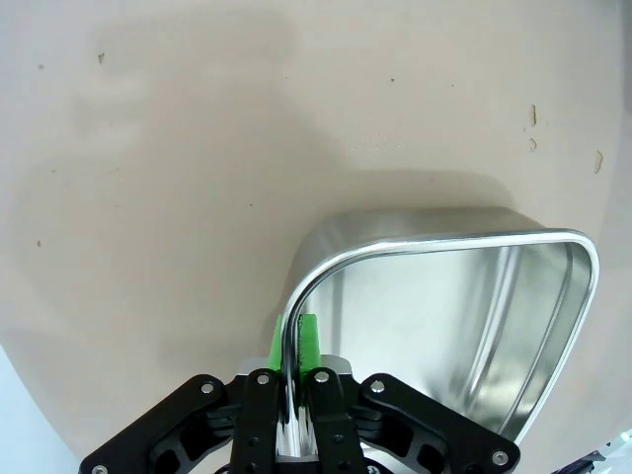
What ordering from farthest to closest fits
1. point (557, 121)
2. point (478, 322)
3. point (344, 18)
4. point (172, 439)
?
point (478, 322) → point (557, 121) → point (344, 18) → point (172, 439)

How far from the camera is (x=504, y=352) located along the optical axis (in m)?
0.179

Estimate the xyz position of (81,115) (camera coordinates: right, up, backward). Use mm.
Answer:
(-99, 56, -127)

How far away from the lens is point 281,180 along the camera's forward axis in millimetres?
147

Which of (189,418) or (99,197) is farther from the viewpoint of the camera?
(99,197)

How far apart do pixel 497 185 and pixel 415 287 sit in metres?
0.065

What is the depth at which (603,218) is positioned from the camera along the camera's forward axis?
0.168 meters

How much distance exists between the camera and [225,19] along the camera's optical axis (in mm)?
119

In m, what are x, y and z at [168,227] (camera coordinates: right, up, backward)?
(-0.062, 0.008, -0.151)

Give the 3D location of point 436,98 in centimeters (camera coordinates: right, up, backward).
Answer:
(5.5, 6.2, -13.8)

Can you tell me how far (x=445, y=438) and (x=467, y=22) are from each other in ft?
0.519

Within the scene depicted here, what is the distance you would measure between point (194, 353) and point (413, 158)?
0.479ft

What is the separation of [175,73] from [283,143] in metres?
0.054

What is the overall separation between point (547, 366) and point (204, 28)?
225mm

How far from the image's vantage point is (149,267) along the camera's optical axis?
0.157 m

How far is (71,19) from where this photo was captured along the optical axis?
0.109 meters

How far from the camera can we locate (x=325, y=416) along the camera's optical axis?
9.0cm

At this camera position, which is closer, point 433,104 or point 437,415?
point 437,415

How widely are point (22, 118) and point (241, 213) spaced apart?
119 millimetres

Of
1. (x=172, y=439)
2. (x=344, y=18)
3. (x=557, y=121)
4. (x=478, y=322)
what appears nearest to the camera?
(x=172, y=439)

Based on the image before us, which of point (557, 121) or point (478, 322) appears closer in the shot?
point (557, 121)

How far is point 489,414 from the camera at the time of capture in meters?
0.186

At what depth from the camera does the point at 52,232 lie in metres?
0.146
